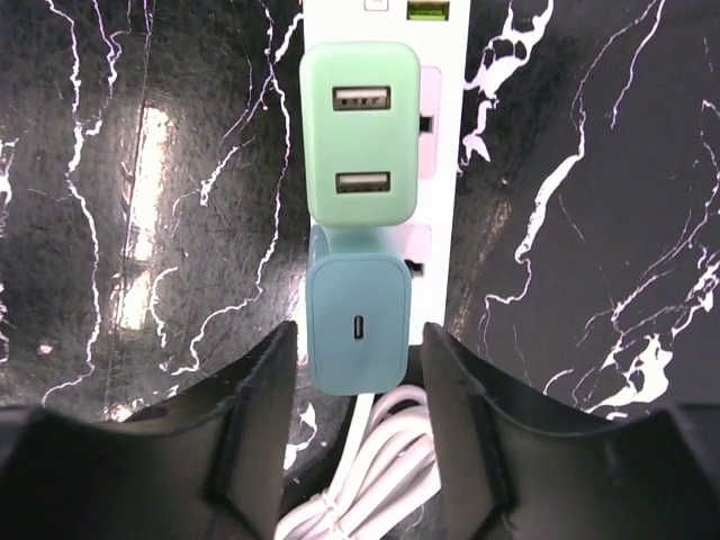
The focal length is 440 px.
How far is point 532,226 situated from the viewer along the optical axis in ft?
0.61

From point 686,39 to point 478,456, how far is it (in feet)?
0.58

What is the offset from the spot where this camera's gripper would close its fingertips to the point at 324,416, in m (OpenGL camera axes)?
(-0.018, -0.051, -0.069)

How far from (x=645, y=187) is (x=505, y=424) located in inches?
6.38

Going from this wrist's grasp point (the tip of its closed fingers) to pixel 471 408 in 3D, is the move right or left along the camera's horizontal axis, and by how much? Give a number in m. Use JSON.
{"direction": "right", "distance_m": 0.022}

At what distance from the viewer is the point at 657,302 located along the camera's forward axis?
0.665 ft

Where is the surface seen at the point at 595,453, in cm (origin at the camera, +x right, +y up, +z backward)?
(2.4, -1.8, -4.4)

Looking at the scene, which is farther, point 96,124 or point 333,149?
point 96,124

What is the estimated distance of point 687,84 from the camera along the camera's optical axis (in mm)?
167

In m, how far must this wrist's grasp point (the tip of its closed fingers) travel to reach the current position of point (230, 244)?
0.07

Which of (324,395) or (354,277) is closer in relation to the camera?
(354,277)

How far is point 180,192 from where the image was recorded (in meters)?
0.17

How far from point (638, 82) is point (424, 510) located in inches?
9.14

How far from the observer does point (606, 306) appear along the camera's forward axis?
7.97 inches

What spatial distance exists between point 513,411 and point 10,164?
0.20 m

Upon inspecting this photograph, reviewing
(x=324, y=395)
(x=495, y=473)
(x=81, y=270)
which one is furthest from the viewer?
(x=324, y=395)

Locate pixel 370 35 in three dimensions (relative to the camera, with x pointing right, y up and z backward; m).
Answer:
(0.002, 0.069, -0.126)

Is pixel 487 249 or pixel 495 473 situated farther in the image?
pixel 487 249

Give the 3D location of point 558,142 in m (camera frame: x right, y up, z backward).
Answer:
(0.077, 0.052, -0.173)

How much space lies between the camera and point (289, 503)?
0.783ft

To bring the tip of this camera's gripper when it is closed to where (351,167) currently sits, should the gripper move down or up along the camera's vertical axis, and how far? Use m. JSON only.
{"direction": "up", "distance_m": 0.043}

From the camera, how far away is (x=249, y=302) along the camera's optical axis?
0.631 feet

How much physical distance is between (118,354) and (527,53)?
0.21 metres

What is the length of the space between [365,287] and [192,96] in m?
0.10

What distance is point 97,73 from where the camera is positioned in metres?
0.16

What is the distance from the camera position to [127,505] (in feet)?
0.16

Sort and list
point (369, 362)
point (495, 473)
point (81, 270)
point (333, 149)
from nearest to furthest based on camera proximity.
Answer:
1. point (495, 473)
2. point (333, 149)
3. point (369, 362)
4. point (81, 270)
